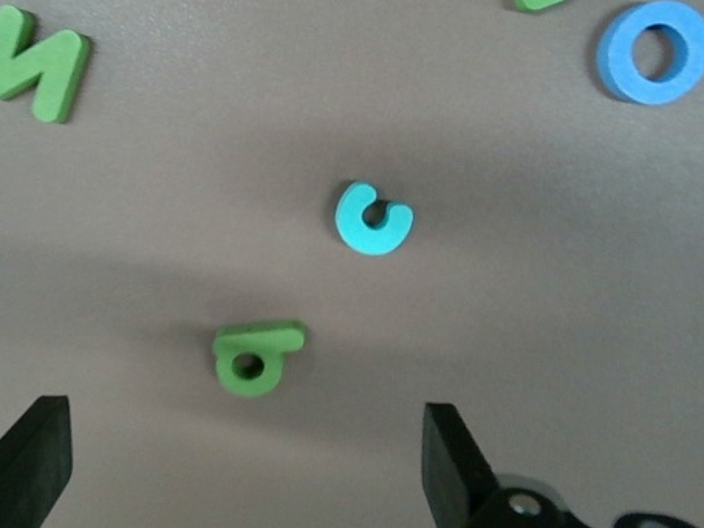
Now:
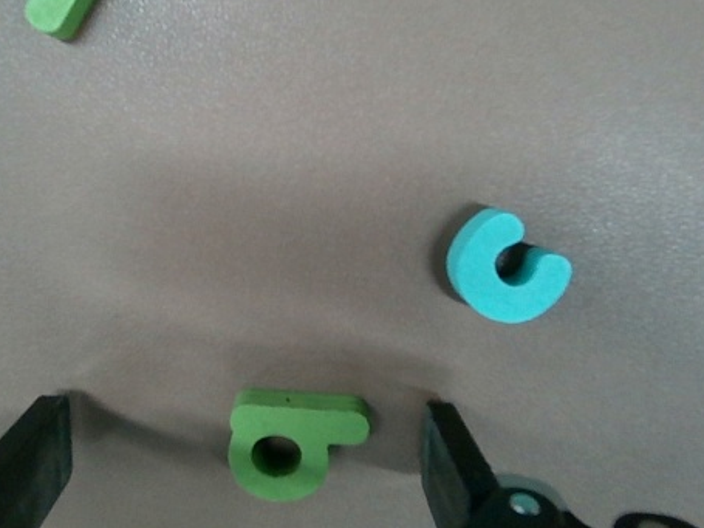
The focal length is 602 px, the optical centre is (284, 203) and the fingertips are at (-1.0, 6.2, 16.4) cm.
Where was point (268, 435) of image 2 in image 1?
[240, 353]
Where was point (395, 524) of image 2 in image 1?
[337, 400]
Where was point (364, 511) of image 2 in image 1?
[314, 394]
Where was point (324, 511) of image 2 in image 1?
[288, 398]
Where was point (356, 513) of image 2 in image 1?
[309, 396]
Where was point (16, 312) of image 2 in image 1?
[64, 303]
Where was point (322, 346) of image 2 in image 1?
[265, 290]
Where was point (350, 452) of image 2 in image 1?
[295, 355]
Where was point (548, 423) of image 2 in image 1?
[424, 315]
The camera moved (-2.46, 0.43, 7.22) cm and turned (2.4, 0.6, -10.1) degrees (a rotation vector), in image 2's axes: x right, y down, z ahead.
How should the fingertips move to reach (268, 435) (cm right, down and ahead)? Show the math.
In image 1: (240, 353)
Lens distortion: small
Corrected for the turn = (240, 353) rotated by (-2.4, -0.6, 10.1) degrees = (205, 369)
Parallax in y = 369 - 435 = -66 px
Pixels from centre = 369 - 203 = 166 px
Depth = (focal length * move down - pixels from centre * move ahead) / parallax = (602 * 0.43 - 166 * 7.22) / (-66) = (258.86 - 1198.52) / (-66) = -939.66 / (-66) = 14.2 cm
Right of the camera = (x - centre x) * depth / focal length = (268 - 284) * 14.2 / 602 = -0.4 cm
Down from the camera = (y - centre y) * depth / focal length = (435 - 203) * 14.2 / 602 = 5.5 cm
Offset = (right, down, depth) - fingertips = (-0.4, 5.5, 14.2) - (-1.0, 6.2, 16.4) = (0.6, -0.7, -2.2) cm
Between the fingers? yes
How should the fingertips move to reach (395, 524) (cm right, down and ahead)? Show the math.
In image 1: (337, 400)
Lens distortion: small
Corrected for the turn = (337, 400) rotated by (-2.4, -0.6, 10.1) degrees = (293, 434)
Parallax in x = 293 - 395 = -102 px
Pixels from centre = 293 - 284 = 9 px
Depth = (focal length * move right - pixels from centre * move ahead) / parallax = (602 * (-2.46) - 9 * 7.22) / (-102) = (-1480.92 - 64.98) / (-102) = -1545.9 / (-102) = 15.2 cm
Right of the camera = (x - centre x) * depth / focal length = (395 - 284) * 15.2 / 602 = 2.8 cm
Down from the camera = (y - centre y) * depth / focal length = (524 - 203) * 15.2 / 602 = 8.1 cm
Offset = (right, down, depth) - fingertips = (2.8, 8.1, 15.2) - (-1.0, 6.2, 16.4) = (3.8, 1.9, -1.2) cm
Between the fingers? no
